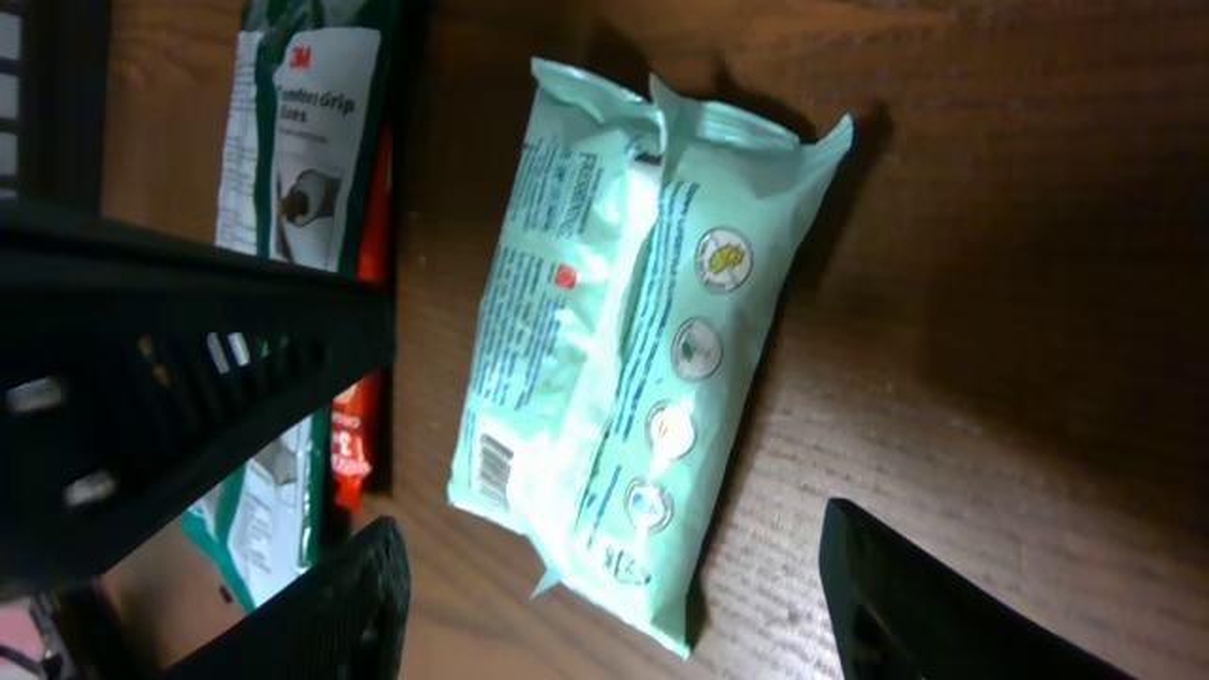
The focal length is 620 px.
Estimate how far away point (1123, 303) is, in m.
0.10
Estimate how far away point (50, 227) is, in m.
0.12
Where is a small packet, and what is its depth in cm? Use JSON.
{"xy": [745, 176], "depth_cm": 12.3}
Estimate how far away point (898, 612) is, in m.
0.07
